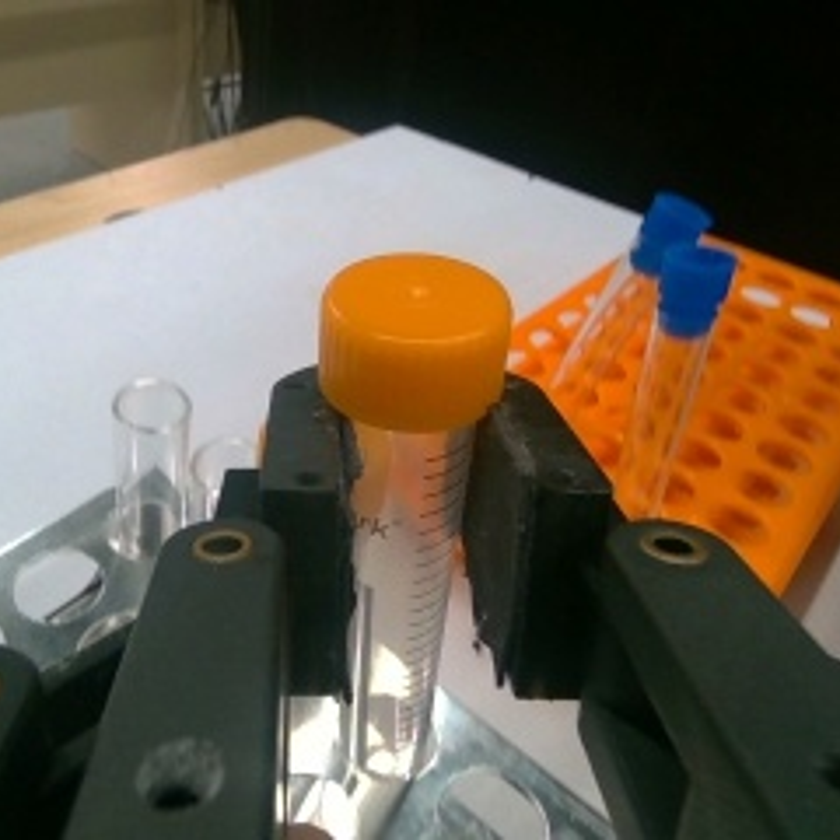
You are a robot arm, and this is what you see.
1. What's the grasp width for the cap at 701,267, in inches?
0.6in
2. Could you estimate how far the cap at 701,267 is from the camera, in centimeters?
17.3cm
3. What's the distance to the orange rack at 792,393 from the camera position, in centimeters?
28.1cm
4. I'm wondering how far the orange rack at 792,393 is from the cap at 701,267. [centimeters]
14.2cm
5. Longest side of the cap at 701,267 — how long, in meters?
0.021m
